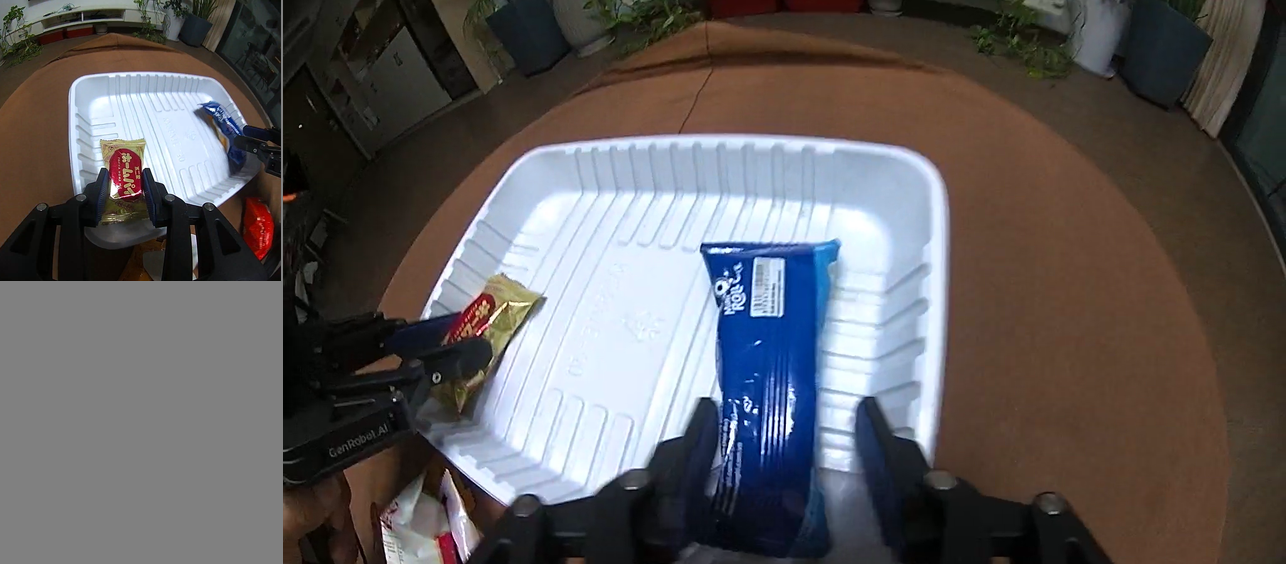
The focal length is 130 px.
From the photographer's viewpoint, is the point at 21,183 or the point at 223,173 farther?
the point at 223,173

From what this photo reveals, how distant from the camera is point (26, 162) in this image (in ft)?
0.531

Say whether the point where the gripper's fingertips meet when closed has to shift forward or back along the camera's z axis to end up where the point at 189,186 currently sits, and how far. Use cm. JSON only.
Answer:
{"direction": "forward", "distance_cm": 5.5}

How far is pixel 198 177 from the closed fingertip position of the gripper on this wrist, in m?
0.131

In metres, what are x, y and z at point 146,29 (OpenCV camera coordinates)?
(0.140, -1.510, 1.349)

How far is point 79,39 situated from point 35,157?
1823 millimetres

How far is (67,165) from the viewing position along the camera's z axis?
7.08 inches

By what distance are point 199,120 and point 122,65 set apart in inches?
9.38

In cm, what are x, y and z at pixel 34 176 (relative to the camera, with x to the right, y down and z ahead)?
(-16.9, 6.1, 15.7)

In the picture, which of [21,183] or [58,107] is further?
[58,107]

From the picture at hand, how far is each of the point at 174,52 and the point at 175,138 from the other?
1.170ft

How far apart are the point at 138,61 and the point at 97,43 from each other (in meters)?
0.131

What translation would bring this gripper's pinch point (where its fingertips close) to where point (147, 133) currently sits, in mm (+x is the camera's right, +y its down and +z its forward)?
(27, -43, 83)

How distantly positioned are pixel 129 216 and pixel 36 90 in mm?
321

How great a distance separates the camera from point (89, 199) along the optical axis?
2.96 inches

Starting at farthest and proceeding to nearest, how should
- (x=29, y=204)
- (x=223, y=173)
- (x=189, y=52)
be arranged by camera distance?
(x=189, y=52), (x=223, y=173), (x=29, y=204)

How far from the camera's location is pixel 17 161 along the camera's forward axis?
15.7cm

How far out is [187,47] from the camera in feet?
5.395

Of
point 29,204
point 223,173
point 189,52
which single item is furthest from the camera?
point 189,52

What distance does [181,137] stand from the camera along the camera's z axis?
223 millimetres

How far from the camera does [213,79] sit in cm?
24.8

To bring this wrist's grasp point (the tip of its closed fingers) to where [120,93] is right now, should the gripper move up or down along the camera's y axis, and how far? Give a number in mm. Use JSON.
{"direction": "up", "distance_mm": 121}

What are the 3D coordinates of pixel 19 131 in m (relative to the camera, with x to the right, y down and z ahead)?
(-0.238, -0.018, 0.179)

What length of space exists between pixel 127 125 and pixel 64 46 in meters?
1.687

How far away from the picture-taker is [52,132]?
197 millimetres

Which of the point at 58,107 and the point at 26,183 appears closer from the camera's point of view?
the point at 26,183

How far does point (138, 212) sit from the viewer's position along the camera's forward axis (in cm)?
11.0
